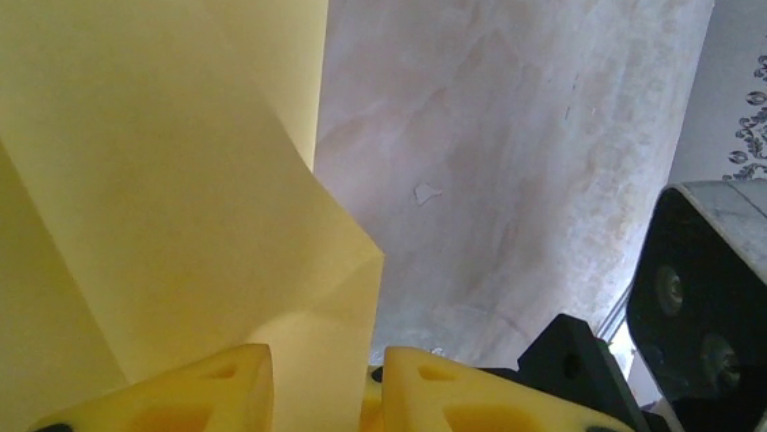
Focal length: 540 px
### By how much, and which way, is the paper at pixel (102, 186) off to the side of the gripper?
Roughly 3.3 cm left for the paper at pixel (102, 186).

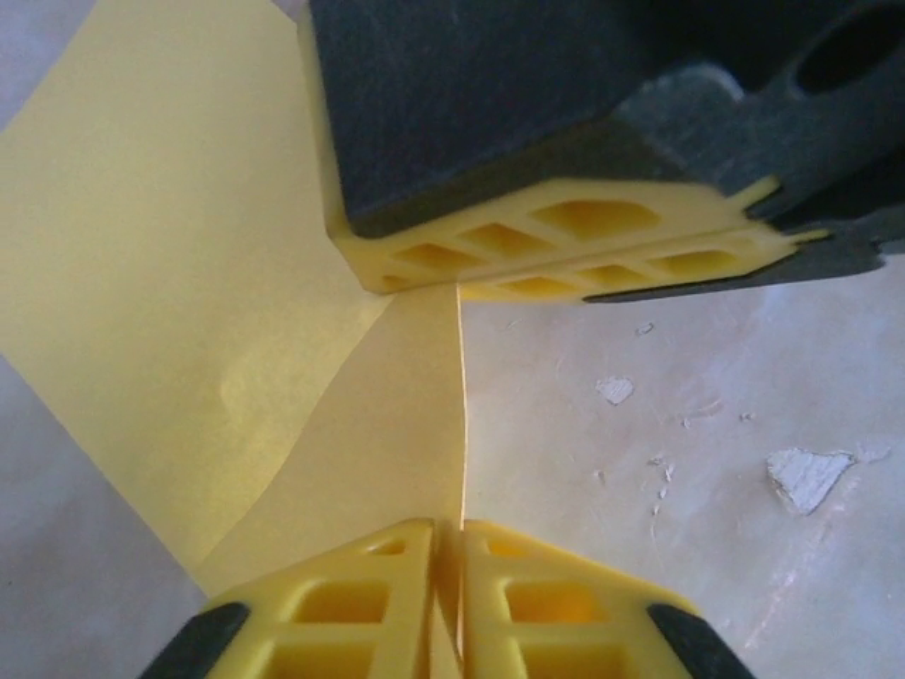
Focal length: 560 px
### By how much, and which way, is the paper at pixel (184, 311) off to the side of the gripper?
Roughly 6.7 cm left for the paper at pixel (184, 311).

